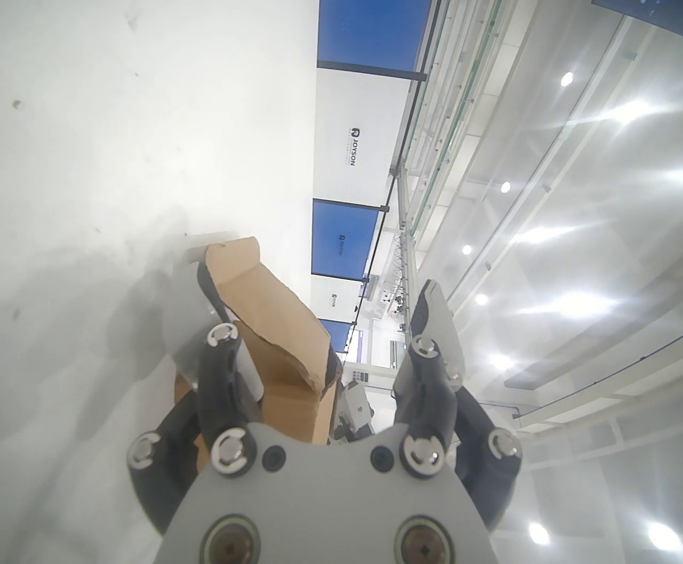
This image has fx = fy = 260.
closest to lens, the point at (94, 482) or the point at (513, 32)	The point at (94, 482).
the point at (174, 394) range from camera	0.14 m.
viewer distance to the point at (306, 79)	0.33 m.
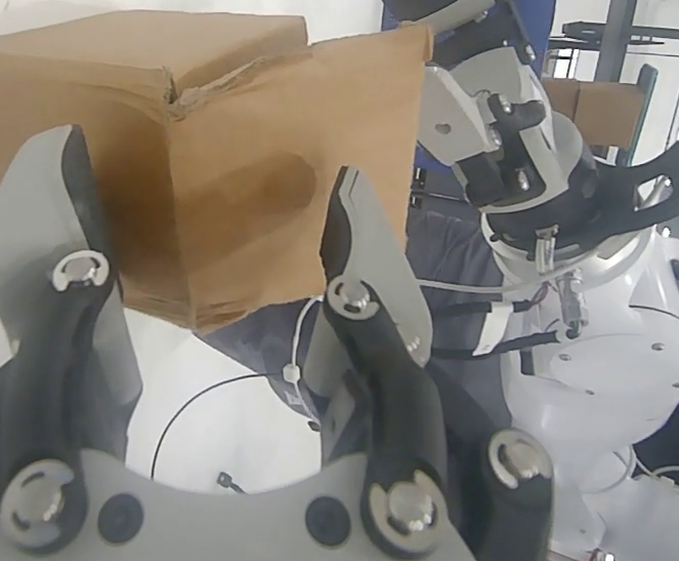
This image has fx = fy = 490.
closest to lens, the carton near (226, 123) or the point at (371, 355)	The point at (371, 355).
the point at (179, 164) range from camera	0.11 m.
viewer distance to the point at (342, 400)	0.09 m.
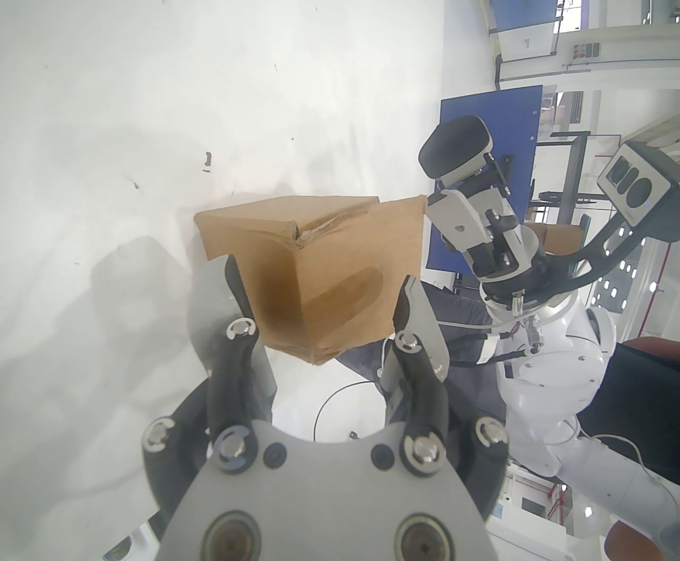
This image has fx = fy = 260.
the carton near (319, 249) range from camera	0.11 m.
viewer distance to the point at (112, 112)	0.11 m.
